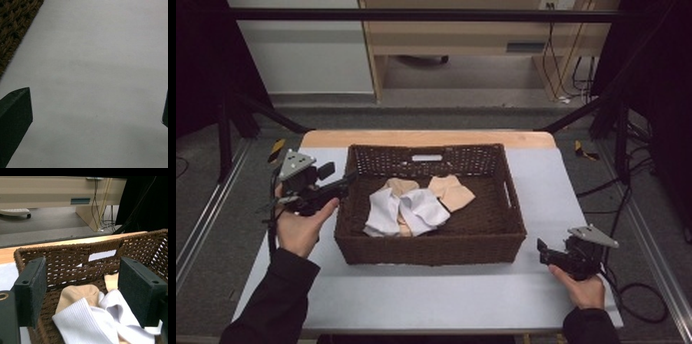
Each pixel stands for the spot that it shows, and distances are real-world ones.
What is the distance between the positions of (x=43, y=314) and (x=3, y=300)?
24.6 centimetres

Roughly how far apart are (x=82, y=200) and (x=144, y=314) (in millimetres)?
1580

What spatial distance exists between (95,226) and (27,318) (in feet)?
5.96

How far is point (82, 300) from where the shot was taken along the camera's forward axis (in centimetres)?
26.8

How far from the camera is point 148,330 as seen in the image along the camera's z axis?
27.8 cm

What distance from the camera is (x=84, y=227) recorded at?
6.226 feet

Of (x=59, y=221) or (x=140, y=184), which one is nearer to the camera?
(x=140, y=184)

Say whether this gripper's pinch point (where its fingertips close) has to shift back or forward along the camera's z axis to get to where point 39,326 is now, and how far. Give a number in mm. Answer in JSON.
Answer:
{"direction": "forward", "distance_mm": 43}

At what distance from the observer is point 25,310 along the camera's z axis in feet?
0.23

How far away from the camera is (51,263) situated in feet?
0.96

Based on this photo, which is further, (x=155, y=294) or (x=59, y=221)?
(x=59, y=221)

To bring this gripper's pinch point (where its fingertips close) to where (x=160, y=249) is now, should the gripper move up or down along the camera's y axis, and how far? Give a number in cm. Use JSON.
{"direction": "up", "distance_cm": 3.6}

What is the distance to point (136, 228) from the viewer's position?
5.297 feet

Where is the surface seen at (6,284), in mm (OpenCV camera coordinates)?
(-178, 55, 328)

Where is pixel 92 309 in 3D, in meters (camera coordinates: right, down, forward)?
(0.014, 0.086, 0.266)

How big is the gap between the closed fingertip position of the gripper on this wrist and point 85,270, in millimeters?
230

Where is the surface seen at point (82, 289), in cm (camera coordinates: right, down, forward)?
(-0.5, 6.6, 34.0)

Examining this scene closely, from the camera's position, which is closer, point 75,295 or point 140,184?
point 75,295

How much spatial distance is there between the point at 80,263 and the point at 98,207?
147.5 cm

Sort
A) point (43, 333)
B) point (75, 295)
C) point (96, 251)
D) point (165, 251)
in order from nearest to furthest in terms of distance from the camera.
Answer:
point (43, 333)
point (75, 295)
point (96, 251)
point (165, 251)

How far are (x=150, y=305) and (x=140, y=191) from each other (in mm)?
1564

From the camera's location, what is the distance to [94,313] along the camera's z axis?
0.25 m

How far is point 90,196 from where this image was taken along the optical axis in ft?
5.04

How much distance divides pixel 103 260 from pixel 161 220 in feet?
4.53

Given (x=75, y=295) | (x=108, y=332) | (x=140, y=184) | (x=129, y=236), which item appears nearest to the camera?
(x=108, y=332)

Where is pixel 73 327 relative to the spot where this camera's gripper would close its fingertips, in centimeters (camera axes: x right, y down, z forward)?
(-1.4, 10.5, 13.7)

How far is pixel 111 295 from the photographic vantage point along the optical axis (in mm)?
287
